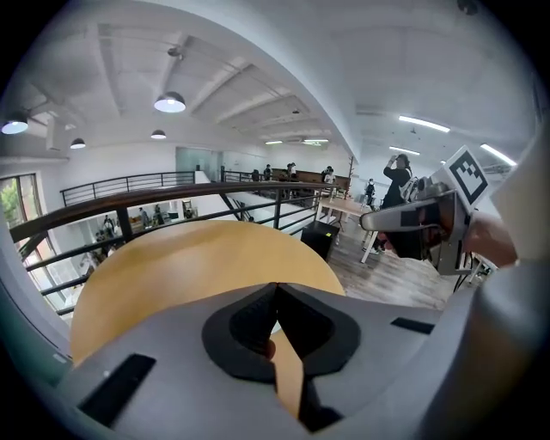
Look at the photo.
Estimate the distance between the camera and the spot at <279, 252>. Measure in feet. Depth: 1.9 ft.
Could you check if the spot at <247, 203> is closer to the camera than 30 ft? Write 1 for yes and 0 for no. 1
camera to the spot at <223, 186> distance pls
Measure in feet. It's roughly 3.0 ft from the lens.
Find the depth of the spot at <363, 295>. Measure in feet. Approximately 3.9 ft.
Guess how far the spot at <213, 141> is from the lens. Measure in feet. Looks like 19.6 ft.
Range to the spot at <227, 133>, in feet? Estimated at 20.8 ft.
